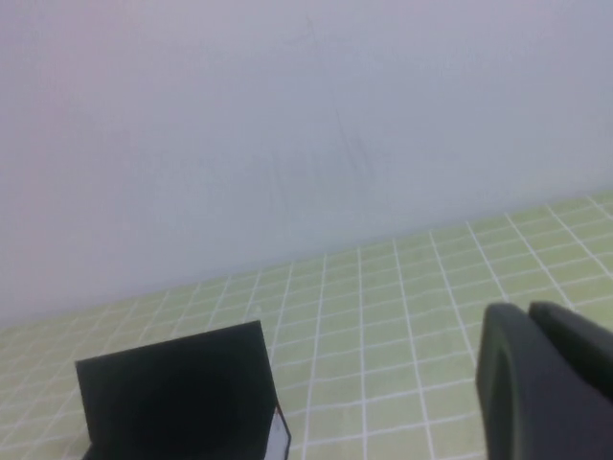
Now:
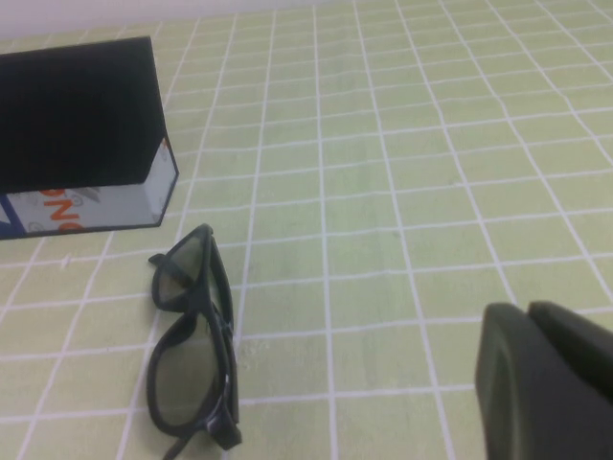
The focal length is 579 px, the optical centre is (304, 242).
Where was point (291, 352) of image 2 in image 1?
out of view
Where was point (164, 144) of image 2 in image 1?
[276, 413]
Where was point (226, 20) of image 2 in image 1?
[317, 263]
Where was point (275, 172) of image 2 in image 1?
[382, 430]
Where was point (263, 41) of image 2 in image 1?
[353, 282]
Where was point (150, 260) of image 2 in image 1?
out of view
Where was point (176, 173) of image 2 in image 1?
[289, 438]
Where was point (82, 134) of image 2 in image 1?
[206, 417]
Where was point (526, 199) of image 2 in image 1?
out of view
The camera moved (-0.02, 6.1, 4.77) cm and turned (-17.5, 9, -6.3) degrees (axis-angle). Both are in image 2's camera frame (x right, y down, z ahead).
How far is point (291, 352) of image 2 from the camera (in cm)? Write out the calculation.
Same point in image 1: out of view, so can't triangulate
Depth ≈ 31.7 cm
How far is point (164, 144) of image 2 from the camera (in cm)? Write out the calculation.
Same point in image 1: (276, 413)
Lens distortion: small
Without the rotation = (276, 413) rotated by (17.5, -9, 6.3) degrees = (177, 224)
Disparity in y = 224 - 144 = 80 px
Pixels from centre = 224 - 242 = -18 px
Depth = (focal length × move down - pixels from centre × move ahead) / disparity = (579 × 6.1 - (-18) × 4.77) / 80 = (3531.9 - (-85.86)) / 80 = 3617.76 / 80 = 45.2 cm
